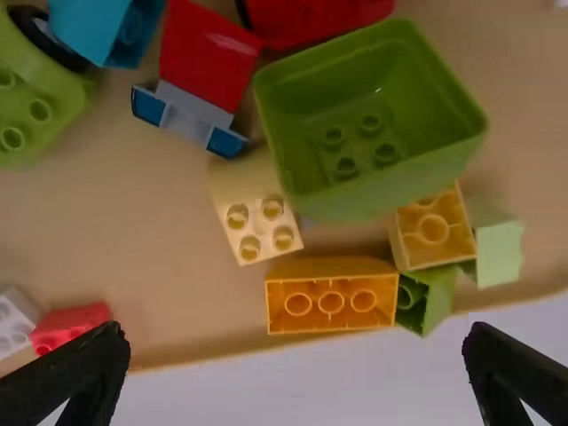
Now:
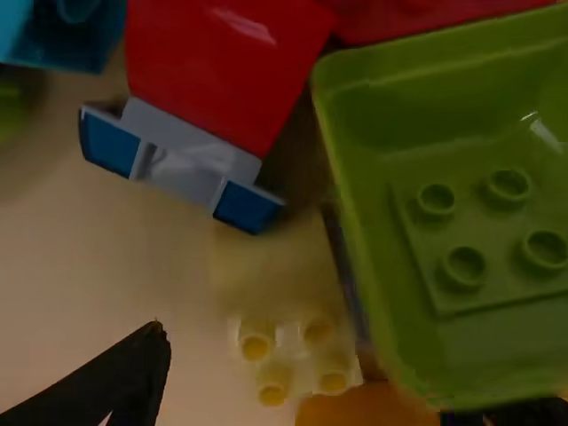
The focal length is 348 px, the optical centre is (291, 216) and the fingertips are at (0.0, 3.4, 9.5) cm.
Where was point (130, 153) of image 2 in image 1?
[160, 112]
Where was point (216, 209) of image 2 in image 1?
[208, 144]
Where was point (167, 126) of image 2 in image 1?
[180, 96]
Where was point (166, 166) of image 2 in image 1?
[180, 119]
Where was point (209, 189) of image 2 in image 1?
[204, 132]
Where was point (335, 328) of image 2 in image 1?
[281, 211]
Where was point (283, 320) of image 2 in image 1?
[252, 207]
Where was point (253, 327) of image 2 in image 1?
[235, 211]
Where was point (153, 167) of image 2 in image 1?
[173, 119]
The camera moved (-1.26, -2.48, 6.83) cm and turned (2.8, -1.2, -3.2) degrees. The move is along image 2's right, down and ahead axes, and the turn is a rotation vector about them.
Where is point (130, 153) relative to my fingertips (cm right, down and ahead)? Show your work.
In image 1: (160, 112)
Lens distortion: small
With the camera's turn undone = (160, 112) rotated by (-2.8, 1.2, 3.2) degrees = (175, 124)
Shift in x = 175 - 130 = 45 px
Pixels from centre = 175 - 291 = -116 px
Depth = (focal length * move right - pixels from centre * move ahead) / shift = (348 * (-1.26) - (-116) * 6.83) / 45 = (-438.48 - (-792.28)) / 45 = 353.8 / 45 = 7.9 cm
Right of the camera = (x - centre x) * depth / focal length = (130 - 291) * 7.9 / 348 = -3.7 cm
Down from the camera = (y - centre y) * depth / focal length = (153 - 216) * 7.9 / 348 = -1.4 cm
Offset = (right, down, depth) - fingertips = (-3.7, -1.4, 7.9) - (0.0, 3.4, 9.5) = (-3.7, -4.8, -1.6) cm
Between the fingers? no
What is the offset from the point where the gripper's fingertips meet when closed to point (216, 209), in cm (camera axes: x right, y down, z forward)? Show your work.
In image 1: (208, 144)
Lens distortion: small
With the camera's turn undone = (208, 144) rotated by (-2.8, 1.2, 3.2) degrees = (220, 158)
Shift in y = 158 - 209 = -51 px
Pixels from centre = 158 - 216 = -58 px
Depth = (focal length * move down - pixels from centre * move ahead) / shift = (348 * (-2.48) - (-58) * 6.83) / (-51) = (-863.04 - (-396.14)) / (-51) = -466.9 / (-51) = 9.2 cm
Right of the camera = (x - centre x) * depth / focal length = (216 - 291) * 9.2 / 348 = -2.0 cm
Down from the camera = (y - centre y) * depth / focal length = (209 - 216) * 9.2 / 348 = -0.2 cm
Offset = (right, down, depth) - fingertips = (-2.0, -0.2, 9.2) - (0.0, 3.4, 9.5) = (-2.0, -3.6, -0.3) cm
Between the fingers? no
